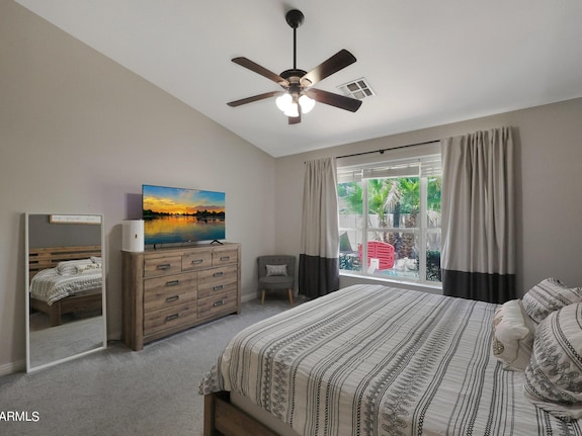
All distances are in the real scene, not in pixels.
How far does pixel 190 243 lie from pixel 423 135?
3323 millimetres

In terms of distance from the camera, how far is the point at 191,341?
288cm

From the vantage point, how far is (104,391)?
2013 millimetres

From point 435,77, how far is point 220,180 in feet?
9.55

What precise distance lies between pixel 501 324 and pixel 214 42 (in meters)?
3.04

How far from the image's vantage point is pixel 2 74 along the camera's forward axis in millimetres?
2242

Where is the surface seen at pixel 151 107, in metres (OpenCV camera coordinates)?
(-1.66, -1.31, 3.18)

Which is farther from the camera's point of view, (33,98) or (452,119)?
(452,119)

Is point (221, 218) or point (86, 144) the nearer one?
point (86, 144)

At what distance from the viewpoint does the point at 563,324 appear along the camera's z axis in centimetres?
117

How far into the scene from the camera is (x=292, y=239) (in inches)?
180

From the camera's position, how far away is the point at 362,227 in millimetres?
3988

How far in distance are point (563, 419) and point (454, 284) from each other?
2.33m

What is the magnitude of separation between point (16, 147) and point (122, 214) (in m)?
1.02

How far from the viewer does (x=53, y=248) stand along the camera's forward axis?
2490 millimetres

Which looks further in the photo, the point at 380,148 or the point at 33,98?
the point at 380,148

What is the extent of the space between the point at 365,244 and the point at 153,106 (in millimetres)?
3340

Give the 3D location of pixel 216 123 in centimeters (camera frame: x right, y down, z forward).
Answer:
(-109, -137, 388)

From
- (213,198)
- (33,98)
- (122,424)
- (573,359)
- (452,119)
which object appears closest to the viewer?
(573,359)

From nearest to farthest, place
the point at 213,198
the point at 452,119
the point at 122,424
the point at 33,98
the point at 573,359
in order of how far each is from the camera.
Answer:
the point at 573,359 < the point at 122,424 < the point at 33,98 < the point at 452,119 < the point at 213,198

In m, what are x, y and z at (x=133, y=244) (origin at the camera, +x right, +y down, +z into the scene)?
(-1.64, 0.27, 2.78)

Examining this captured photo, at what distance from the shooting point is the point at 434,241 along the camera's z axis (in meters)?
3.41

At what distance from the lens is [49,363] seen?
2.36 metres
